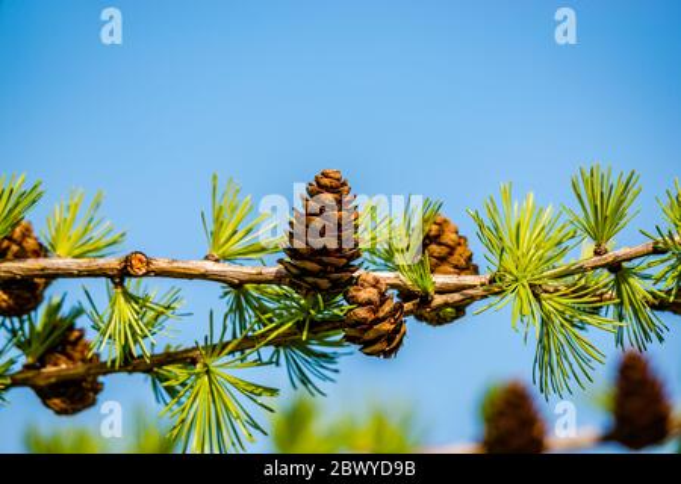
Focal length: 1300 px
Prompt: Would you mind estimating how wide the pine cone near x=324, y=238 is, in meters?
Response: 0.019 m

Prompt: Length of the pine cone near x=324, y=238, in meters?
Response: 0.034 m

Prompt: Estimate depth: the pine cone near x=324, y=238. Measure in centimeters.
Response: 36.0 cm

